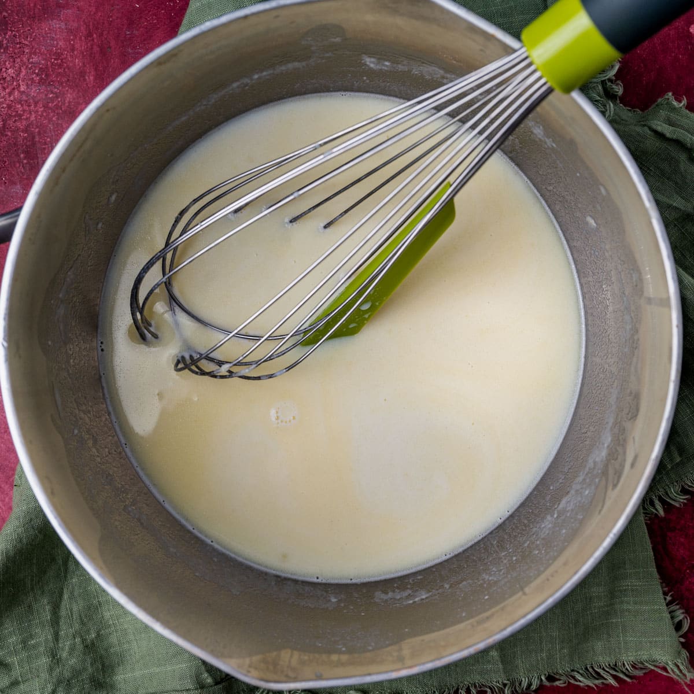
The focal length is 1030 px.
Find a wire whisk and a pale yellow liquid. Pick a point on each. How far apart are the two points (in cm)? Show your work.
Wire whisk: at (373, 207), depth: about 34.1 cm
Pale yellow liquid: at (361, 396), depth: about 33.8 cm
Gap in the image plane: about 6.2 cm
Depth gap = 34.1 - 33.8 = 0.3 cm
Straight-line distance = sqrt(gap in the image plane^2 + depth gap^2) = sqrt(6.2^2 + 0.3^2) = 6.2 cm
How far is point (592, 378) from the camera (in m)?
0.337
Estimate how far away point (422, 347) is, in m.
0.339
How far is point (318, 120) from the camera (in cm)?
34.5
